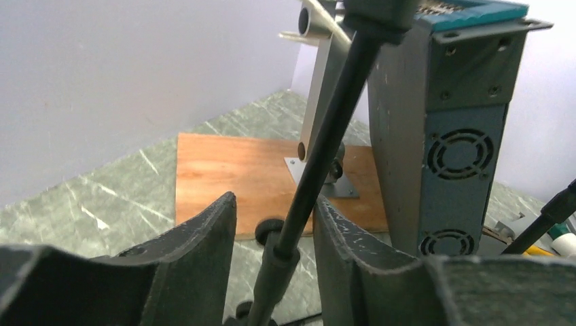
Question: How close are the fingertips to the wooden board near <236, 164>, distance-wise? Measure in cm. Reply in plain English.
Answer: The gap from the gripper tips to the wooden board near <236, 164> is around 31.6 cm.

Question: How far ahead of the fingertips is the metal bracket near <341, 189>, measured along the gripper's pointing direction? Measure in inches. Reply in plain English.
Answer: Only counting the approach direction, the metal bracket near <341, 189> is forward of the fingertip plane by 7.2 in.

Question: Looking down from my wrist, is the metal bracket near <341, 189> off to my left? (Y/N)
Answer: N.

